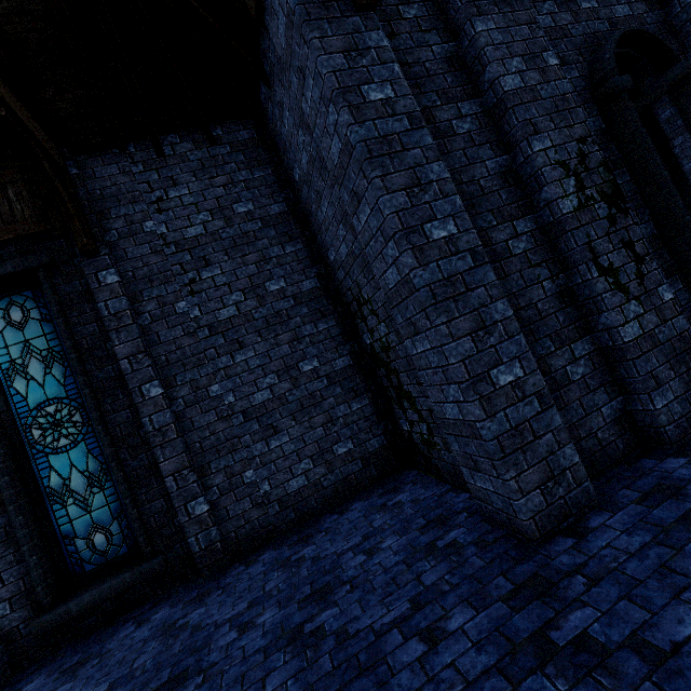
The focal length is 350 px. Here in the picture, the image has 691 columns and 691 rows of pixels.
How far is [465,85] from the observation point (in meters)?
4.01

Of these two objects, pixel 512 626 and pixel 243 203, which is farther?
pixel 243 203

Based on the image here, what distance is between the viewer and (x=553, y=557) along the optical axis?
280cm

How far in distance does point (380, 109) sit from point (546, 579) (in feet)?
14.1

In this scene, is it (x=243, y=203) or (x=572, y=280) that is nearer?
(x=572, y=280)

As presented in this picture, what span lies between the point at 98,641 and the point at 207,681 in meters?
2.78

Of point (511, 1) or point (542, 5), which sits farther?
point (542, 5)

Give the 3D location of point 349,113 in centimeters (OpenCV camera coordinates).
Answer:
(4, -218, 325)

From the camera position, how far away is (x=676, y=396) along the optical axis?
3.62 m

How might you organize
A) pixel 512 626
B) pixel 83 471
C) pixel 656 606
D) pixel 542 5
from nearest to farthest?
pixel 656 606, pixel 512 626, pixel 542 5, pixel 83 471

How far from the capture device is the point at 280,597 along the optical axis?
12.7ft

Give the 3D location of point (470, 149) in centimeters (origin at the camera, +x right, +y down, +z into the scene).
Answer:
(140, -220, 388)

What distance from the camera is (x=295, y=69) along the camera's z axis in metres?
3.82

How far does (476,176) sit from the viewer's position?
3.84 metres

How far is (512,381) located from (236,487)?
446 centimetres

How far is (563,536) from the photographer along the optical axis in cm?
298

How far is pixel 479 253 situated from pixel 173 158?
5714 mm

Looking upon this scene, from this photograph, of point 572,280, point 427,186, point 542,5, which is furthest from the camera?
point 542,5

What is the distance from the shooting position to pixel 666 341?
371 centimetres

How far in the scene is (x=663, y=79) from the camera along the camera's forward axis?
4684mm

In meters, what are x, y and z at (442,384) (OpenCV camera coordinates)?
(0.96, 0.39, 3.45)

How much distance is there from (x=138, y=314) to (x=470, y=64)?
5.76 m

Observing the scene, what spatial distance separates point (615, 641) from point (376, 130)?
418cm
